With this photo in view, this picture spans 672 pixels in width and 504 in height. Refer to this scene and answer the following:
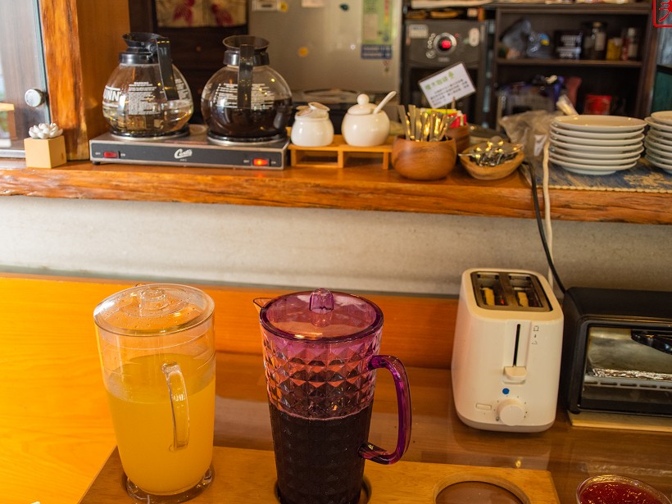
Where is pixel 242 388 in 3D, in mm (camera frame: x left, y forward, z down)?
(176, 1297, 256)

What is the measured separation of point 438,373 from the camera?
1390 mm

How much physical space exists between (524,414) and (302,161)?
658mm

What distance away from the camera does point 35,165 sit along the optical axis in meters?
1.37

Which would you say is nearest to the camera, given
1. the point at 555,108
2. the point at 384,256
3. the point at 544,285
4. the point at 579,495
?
the point at 579,495

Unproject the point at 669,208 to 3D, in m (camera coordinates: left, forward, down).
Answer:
(-0.58, 1.24, -0.08)

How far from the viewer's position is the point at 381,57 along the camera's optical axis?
401cm

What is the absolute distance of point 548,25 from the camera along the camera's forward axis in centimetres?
446

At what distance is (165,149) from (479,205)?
617 millimetres

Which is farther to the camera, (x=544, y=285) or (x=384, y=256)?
(x=384, y=256)

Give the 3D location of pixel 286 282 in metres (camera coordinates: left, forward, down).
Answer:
(0.11, 1.49, 0.07)

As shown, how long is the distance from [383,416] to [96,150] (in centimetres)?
77

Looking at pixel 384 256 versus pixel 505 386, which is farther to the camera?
pixel 384 256

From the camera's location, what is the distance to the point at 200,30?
415 centimetres

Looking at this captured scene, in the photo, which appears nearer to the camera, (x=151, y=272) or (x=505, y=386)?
(x=505, y=386)

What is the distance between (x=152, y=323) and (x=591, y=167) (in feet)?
2.80

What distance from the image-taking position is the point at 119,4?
1.52 m

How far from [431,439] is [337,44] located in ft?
10.5

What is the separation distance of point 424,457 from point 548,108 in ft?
11.8

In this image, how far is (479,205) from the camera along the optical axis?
1.28m

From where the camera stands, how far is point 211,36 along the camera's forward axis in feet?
13.6

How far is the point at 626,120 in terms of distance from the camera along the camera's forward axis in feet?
4.51

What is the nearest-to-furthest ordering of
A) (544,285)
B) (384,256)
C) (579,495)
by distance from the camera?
(579,495)
(544,285)
(384,256)
